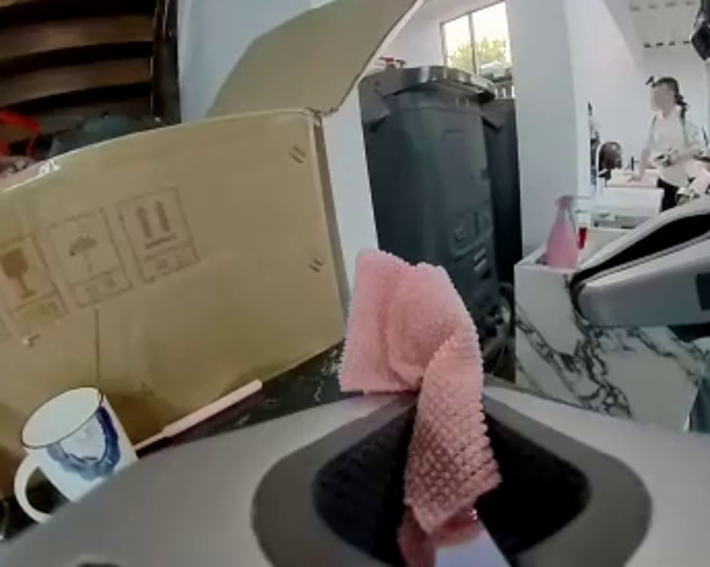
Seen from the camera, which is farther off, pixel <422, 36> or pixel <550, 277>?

pixel <422, 36>

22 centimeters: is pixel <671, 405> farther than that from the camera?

yes

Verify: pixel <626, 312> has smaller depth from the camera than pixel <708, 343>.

yes

